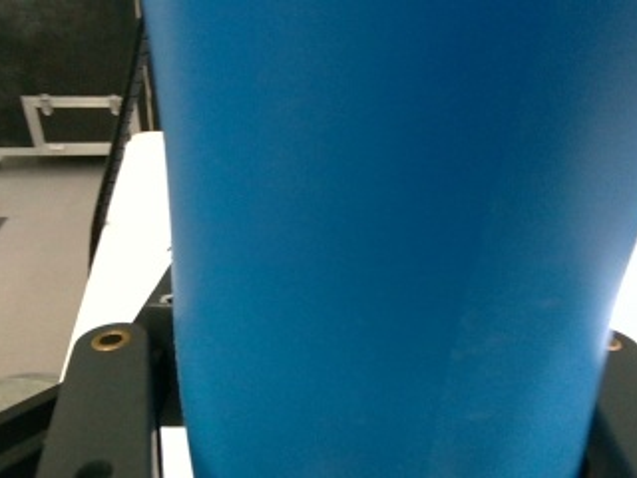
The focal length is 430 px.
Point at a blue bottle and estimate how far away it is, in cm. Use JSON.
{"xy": [393, 222], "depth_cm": 4.5}
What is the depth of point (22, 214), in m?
1.638
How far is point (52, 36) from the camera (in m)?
1.628
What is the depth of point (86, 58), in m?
1.678
